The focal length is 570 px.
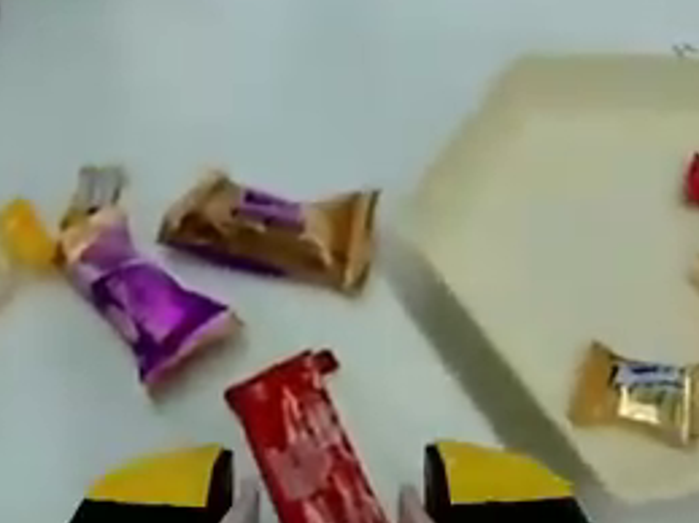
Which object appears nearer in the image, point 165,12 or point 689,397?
point 689,397

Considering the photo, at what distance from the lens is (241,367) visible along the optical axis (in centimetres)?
18.6

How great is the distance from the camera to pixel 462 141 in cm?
21.5

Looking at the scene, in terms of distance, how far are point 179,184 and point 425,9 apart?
20.2cm

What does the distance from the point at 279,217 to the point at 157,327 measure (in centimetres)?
5.8

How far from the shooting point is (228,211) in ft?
0.673

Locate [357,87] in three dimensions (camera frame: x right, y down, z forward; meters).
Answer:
(0.004, -0.090, 0.286)

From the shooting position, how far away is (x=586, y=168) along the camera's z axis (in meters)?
0.224

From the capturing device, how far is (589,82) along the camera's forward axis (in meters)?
0.238

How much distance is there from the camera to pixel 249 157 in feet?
0.840

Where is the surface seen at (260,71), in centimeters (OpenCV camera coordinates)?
(-5.0, -10.6, 30.6)

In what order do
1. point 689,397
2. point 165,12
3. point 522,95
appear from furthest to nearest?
point 165,12 > point 522,95 > point 689,397

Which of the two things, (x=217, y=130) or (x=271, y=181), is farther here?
(x=217, y=130)

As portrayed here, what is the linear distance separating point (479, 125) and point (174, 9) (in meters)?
0.276

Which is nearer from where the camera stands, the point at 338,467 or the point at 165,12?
the point at 338,467

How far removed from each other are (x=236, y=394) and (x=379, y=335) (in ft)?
0.169

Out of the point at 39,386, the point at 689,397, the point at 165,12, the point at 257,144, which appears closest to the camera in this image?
the point at 689,397

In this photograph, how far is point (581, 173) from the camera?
0.732 ft

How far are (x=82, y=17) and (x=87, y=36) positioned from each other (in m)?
0.049

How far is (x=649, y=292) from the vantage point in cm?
18.2

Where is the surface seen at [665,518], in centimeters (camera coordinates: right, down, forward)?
(9.1, 7.8, 13.6)

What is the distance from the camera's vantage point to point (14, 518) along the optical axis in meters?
0.150

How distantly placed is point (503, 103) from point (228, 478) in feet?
0.632
